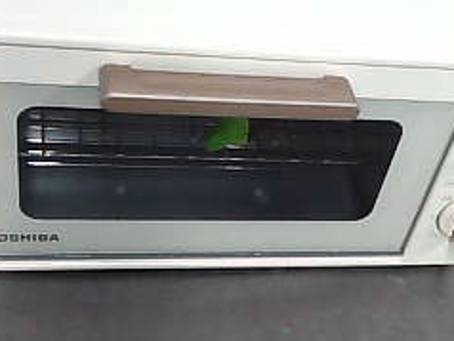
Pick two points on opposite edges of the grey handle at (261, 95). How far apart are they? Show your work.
Physical span ≈ 13.2 cm
Edges: (101, 87), (356, 101)
Span in pixels = sqrt((356 - 101)^2 + (101 - 87)^2) = 255 px
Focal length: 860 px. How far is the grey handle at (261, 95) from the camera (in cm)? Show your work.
Distance = focal length * physical span / span in pixels = 860 * 13.2 / 255 = 44.5 cm
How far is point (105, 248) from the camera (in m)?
0.552
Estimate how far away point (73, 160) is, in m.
0.505
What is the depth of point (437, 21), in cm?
50.5
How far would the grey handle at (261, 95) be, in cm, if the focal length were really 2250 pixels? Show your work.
Distance = focal length * physical span / span in pixels = 2250 * 13.2 / 255 = 116.5 cm
